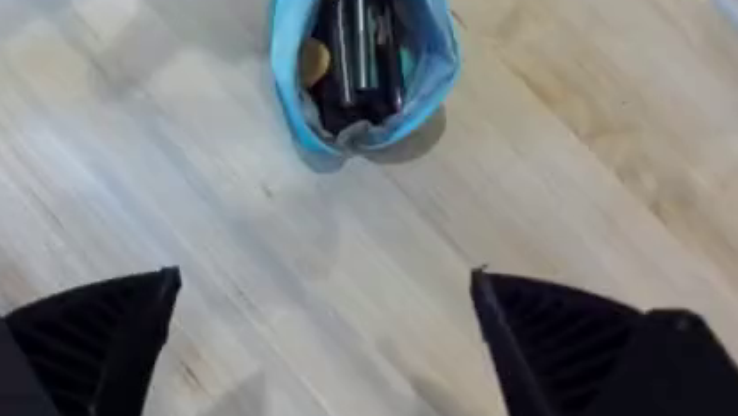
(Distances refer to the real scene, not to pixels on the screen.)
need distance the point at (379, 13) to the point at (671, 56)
approx 9.8 in
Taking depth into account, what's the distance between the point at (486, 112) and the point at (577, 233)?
My estimate is 4.5 in.
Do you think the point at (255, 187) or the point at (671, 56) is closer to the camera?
The point at (255, 187), by the look of it.
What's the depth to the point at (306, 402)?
17.5 in or so.
